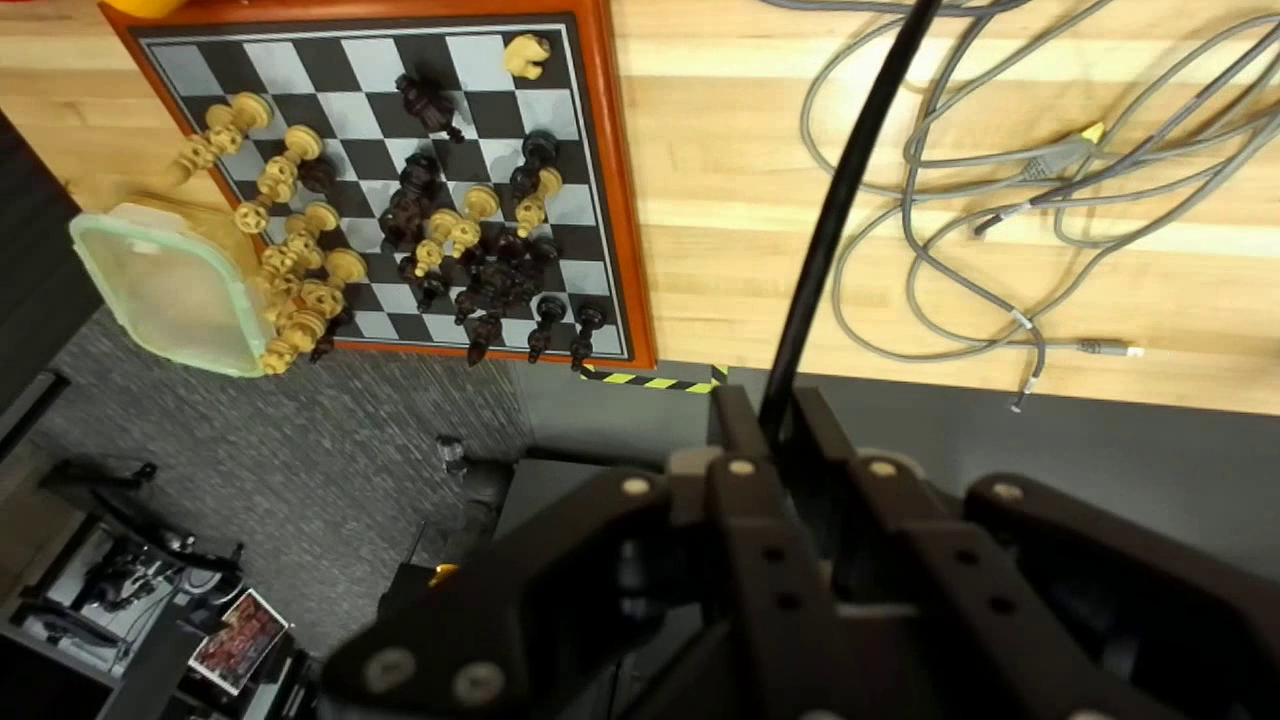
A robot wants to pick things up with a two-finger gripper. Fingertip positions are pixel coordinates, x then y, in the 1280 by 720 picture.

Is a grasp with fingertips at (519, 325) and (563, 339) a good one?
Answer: Yes

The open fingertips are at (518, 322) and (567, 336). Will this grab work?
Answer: Yes

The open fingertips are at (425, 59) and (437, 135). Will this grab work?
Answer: Yes

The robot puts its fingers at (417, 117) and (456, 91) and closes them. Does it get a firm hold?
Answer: Yes

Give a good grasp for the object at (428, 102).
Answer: [[413, 129], [470, 87]]

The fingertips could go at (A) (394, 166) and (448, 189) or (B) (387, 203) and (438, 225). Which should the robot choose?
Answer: A

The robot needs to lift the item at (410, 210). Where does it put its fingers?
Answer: [[389, 170], [447, 194]]

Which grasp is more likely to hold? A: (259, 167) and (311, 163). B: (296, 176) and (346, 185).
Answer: A

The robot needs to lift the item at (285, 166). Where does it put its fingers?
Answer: [[263, 143], [313, 180]]

